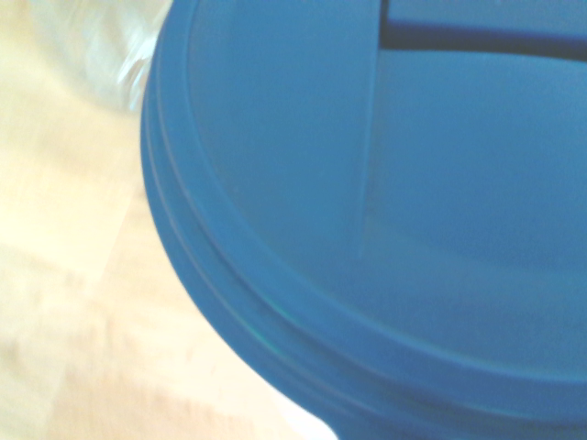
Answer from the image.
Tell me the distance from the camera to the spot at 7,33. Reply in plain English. Looks like 0.338 m.
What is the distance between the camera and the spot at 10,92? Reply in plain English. Estimated at 0.336 m.
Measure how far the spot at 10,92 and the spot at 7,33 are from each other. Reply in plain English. Approximately 0.036 m.
